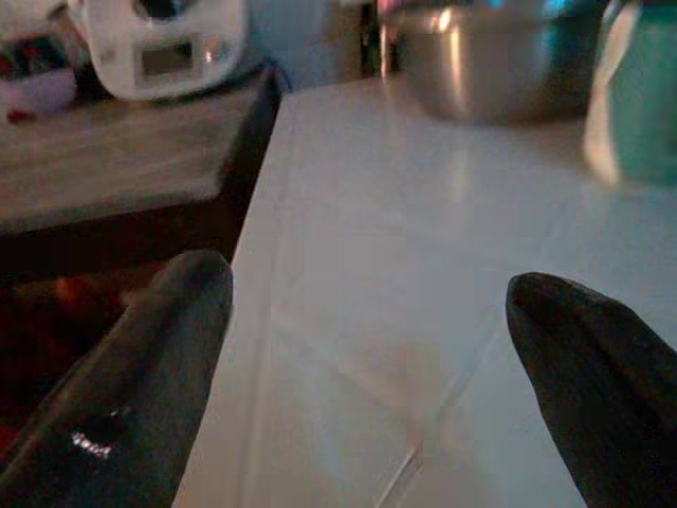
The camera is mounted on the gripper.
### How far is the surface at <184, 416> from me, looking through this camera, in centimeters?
7.3 cm

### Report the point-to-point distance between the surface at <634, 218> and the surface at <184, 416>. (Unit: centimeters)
24.9 cm

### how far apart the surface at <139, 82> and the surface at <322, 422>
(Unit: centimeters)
70.9 cm

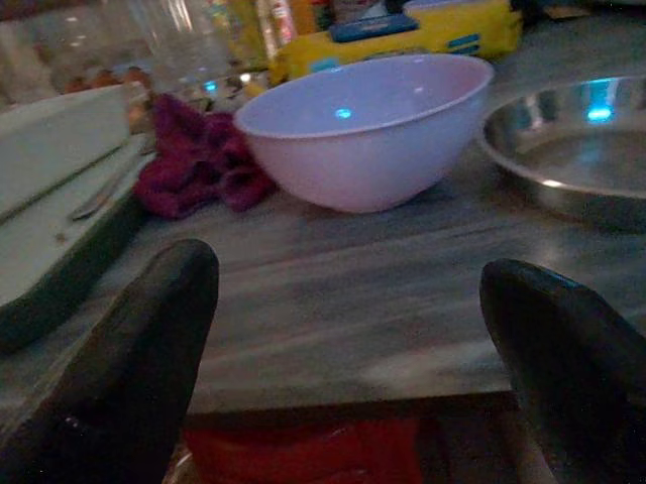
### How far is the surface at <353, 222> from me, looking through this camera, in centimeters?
23.1 cm

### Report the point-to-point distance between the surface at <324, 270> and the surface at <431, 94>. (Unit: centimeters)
13.9 cm

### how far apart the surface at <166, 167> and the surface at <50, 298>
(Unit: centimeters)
12.0 cm

